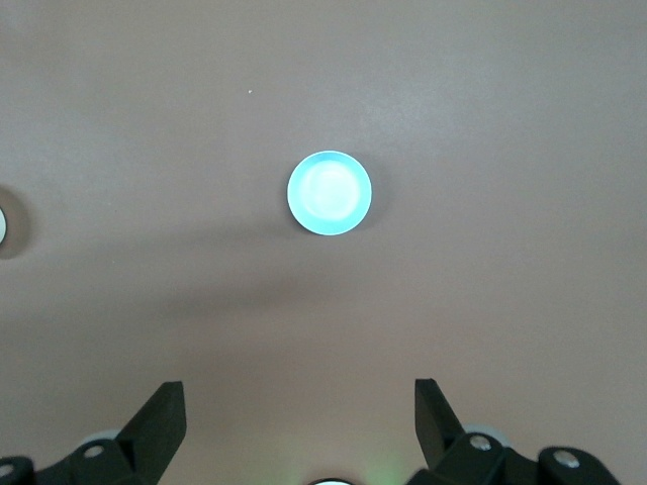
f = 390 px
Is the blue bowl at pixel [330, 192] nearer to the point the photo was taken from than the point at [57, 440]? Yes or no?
yes
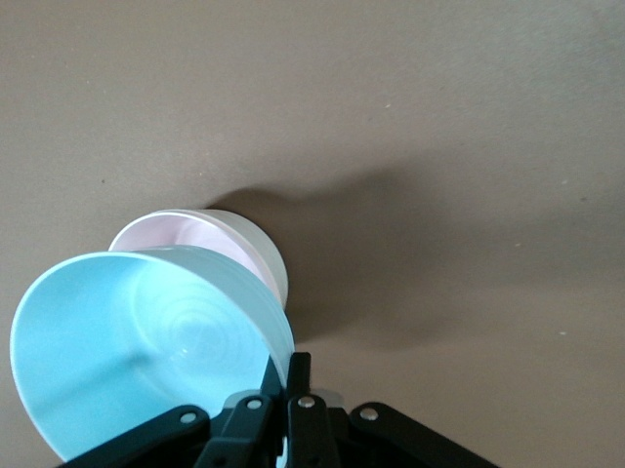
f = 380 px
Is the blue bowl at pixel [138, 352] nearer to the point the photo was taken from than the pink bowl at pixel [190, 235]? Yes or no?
yes
